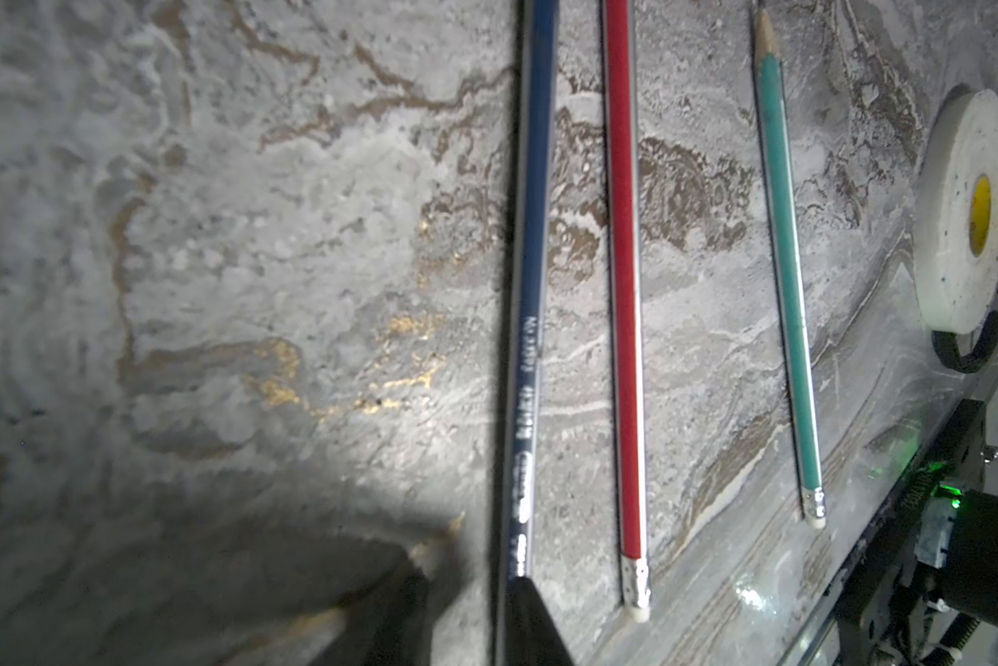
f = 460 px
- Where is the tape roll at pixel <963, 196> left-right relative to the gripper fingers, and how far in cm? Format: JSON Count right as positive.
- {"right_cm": 25.0}
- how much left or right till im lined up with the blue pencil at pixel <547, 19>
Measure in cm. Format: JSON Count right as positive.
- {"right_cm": 1.6}
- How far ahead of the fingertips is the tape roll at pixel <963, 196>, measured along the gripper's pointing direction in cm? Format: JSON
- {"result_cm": 17.7}
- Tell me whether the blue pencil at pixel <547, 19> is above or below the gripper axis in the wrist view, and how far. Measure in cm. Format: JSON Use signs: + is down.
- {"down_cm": -10.2}
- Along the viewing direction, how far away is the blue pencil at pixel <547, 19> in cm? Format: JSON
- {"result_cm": 9.6}
